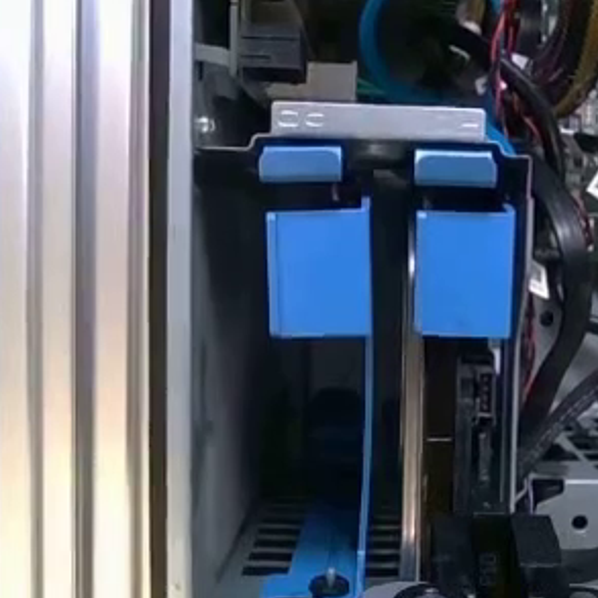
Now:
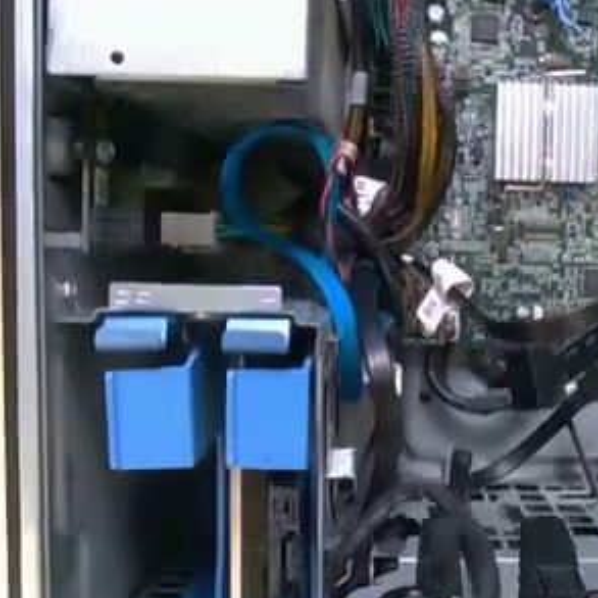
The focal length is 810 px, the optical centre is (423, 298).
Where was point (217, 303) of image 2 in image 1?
[405, 128]
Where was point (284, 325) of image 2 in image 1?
[487, 157]
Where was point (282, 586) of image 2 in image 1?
[472, 488]
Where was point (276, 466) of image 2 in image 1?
[472, 333]
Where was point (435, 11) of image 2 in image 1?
out of view
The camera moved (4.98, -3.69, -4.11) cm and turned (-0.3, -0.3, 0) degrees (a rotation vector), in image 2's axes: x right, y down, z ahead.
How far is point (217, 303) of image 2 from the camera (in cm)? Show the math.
In image 1: (405, 128)
Lens distortion: small
Without the rotation = (405, 128) rotated by (0.3, 0.3, 0) degrees = (409, 124)
Disparity in x = 409 - 217 = 192 px
Pixels from centre = 409 - 423 = -14 px
Depth = (focal length * move right - pixels from centre * move ahead) / disparity = (810 * 4.98 - (-14) * (-4.11)) / 192 = (4033.8 - 57.54) / 192 = 3976.26 / 192 = 20.7 cm
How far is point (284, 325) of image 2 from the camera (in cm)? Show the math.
In image 1: (487, 157)
Lens distortion: small
Without the rotation = (487, 157) rotated by (0.3, 0.3, 0) degrees = (491, 153)
Disparity in x = 491 - 284 = 207 px
Pixels from centre = 491 - 423 = 68 px
Depth = (focal length * move right - pixels from centre * move ahead) / disparity = (810 * 4.98 - 68 * (-4.11)) / 207 = (4033.8 - (-279.48)) / 207 = 4313.28 / 207 = 20.8 cm
